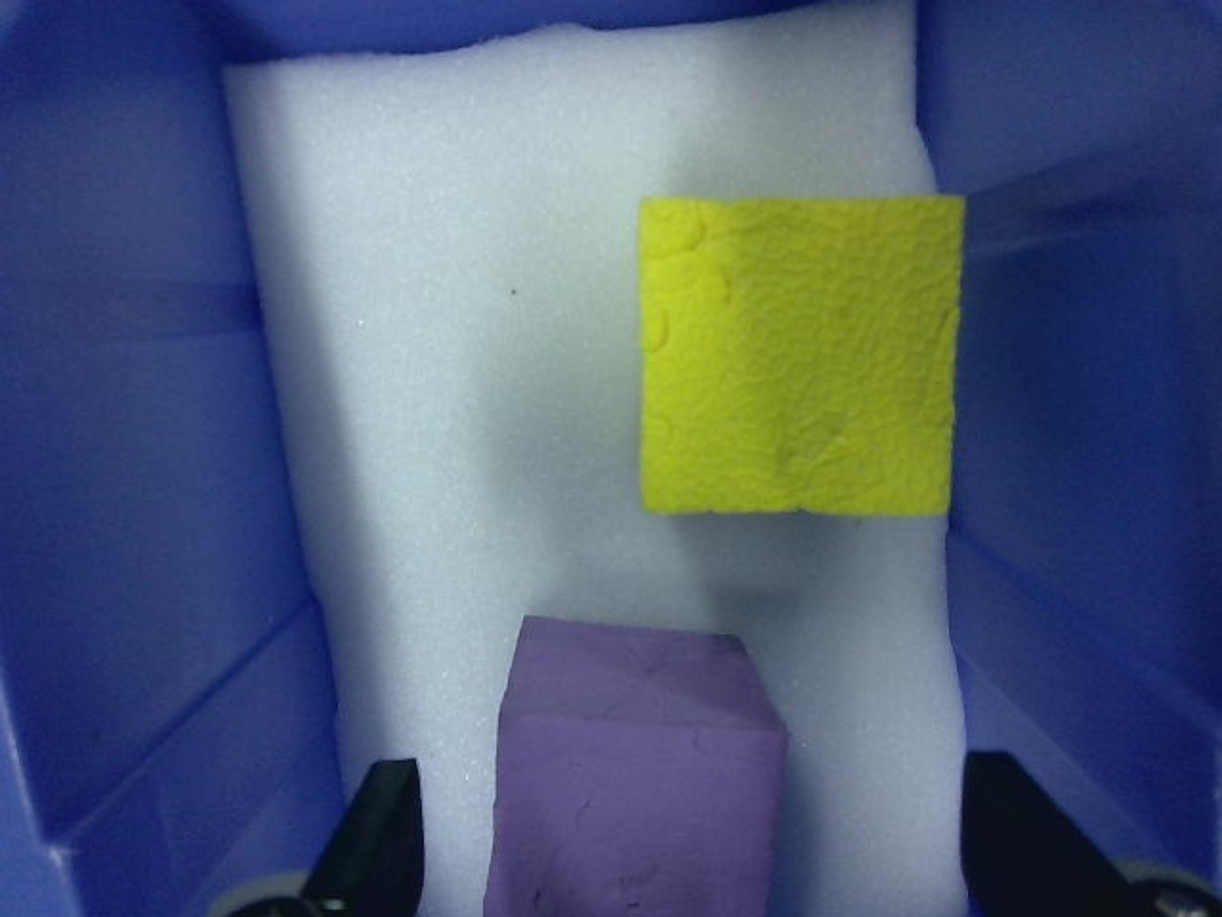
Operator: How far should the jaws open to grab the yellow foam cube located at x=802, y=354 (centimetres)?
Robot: About 5.8 centimetres.
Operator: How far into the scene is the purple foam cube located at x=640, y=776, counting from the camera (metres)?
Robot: Depth: 0.185 metres.
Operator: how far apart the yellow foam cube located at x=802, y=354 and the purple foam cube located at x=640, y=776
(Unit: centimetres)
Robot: I get 9.3 centimetres.
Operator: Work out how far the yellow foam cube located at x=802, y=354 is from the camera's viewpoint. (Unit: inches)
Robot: It's 6.6 inches away.
